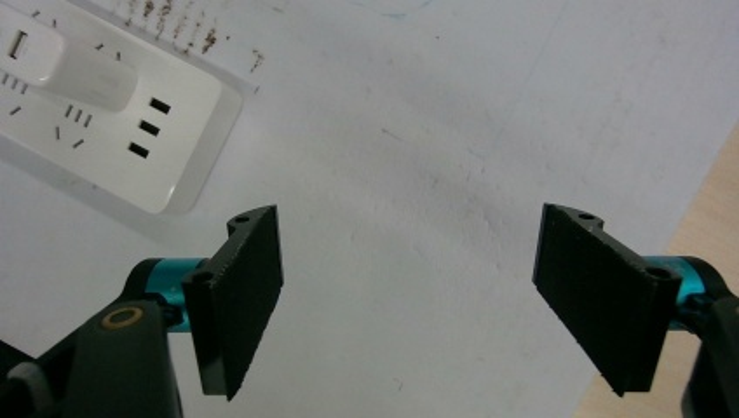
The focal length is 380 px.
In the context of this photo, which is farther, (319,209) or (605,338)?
(319,209)

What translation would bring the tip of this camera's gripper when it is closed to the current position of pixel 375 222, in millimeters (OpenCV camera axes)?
(-5, 2, 124)

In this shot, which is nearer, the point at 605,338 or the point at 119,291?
the point at 605,338

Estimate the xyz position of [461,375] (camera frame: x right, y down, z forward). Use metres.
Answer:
(0.057, 0.104, 0.236)

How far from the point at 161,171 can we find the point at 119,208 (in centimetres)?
5.9

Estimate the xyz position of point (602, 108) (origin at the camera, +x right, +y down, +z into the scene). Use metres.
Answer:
(0.142, -0.061, 0.230)

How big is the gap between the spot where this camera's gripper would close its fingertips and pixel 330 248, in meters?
0.13

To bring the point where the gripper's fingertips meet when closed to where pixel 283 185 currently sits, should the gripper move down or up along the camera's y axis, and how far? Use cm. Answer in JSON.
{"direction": "up", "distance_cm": 2.1}

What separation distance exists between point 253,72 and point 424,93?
10.8 centimetres

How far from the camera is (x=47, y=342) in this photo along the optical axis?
0.817 feet

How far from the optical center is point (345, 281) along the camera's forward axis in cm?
23.8

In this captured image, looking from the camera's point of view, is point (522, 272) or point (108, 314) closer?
point (108, 314)

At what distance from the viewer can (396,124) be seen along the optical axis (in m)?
0.23

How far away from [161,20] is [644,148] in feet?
1.02

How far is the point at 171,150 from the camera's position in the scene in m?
0.21

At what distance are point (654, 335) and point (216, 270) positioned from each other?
0.08 meters

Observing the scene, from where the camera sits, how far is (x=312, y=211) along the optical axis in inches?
9.39

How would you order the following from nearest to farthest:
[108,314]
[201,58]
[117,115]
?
[108,314] < [117,115] < [201,58]

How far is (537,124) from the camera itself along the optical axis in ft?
0.76

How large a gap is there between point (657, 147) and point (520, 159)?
83mm

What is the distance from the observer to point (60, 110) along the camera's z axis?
0.707 feet

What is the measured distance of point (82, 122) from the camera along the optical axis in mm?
215

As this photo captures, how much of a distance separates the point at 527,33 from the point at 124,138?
0.807ft

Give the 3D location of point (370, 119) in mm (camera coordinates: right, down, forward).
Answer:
(1, -55, 236)

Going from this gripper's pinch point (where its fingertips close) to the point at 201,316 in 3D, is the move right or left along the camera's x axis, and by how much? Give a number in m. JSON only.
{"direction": "left", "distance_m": 0.039}

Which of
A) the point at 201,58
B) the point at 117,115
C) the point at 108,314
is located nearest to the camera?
the point at 108,314

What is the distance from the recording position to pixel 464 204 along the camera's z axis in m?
0.23
